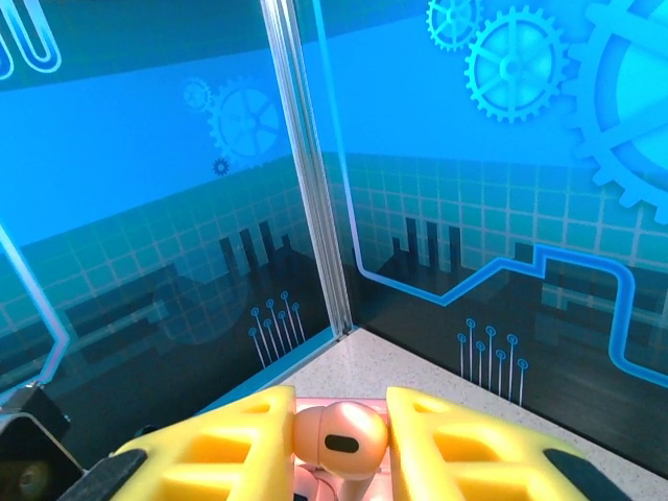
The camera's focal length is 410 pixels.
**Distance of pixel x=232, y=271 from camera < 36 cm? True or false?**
False.

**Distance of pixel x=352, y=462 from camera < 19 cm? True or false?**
True.

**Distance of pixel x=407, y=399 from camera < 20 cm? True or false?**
True.

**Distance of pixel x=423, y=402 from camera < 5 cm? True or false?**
False.

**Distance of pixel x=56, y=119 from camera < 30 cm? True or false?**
False.

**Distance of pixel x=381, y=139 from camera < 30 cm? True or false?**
False.

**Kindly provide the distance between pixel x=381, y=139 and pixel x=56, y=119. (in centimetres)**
47.4 cm.

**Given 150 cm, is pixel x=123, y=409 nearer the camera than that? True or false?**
True.

